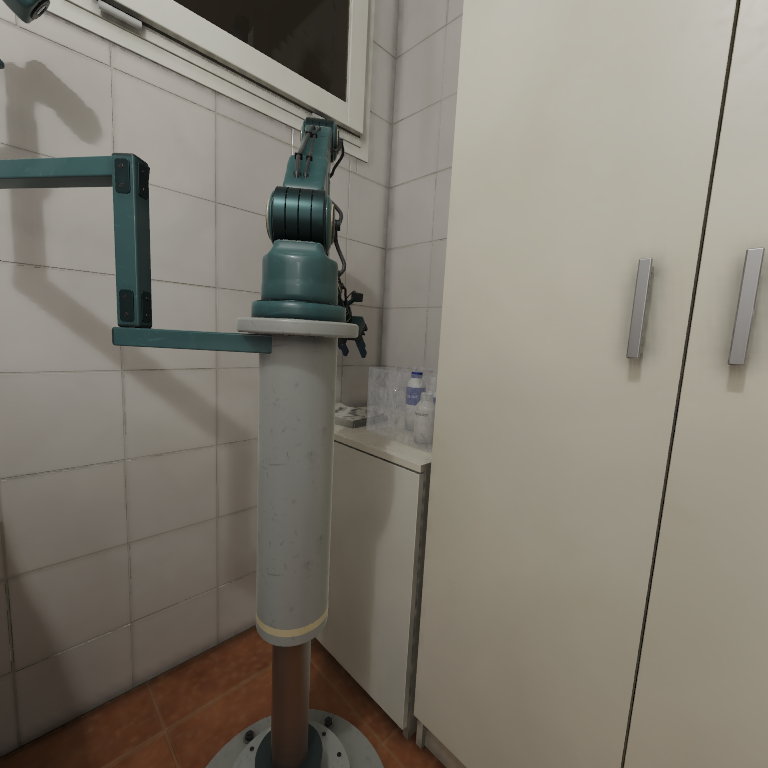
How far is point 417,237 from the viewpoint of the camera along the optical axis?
1.234 m

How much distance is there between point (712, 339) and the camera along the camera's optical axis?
43.9cm

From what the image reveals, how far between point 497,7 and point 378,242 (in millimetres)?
742

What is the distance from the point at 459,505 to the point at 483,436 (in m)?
0.146

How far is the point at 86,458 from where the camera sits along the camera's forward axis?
81.6 centimetres

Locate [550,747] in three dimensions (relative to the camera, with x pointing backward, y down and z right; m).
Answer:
(-0.604, 0.581, 0.266)

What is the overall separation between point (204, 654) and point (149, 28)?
1.514 metres

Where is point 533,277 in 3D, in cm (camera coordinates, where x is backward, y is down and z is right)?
(-58.5, -16.5, 23.2)

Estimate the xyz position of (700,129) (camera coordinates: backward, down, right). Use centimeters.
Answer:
(-43.7, -29.4, 36.6)

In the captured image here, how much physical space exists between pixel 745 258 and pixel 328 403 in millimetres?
514

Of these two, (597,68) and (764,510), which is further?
(597,68)

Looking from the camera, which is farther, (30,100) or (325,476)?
(30,100)

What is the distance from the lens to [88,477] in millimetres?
823

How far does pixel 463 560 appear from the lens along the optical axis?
0.707 m

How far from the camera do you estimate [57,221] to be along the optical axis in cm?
73.7

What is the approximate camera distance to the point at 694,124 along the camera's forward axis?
17.35 inches

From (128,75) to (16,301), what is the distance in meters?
0.516

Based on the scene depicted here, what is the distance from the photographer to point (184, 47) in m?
0.834

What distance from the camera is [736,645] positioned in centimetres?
43.7

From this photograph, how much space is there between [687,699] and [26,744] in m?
1.247

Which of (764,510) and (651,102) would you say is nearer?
(764,510)

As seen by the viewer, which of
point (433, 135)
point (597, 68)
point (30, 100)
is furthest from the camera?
point (433, 135)

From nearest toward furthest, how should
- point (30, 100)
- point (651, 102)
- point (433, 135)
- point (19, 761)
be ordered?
point (651, 102)
point (30, 100)
point (19, 761)
point (433, 135)
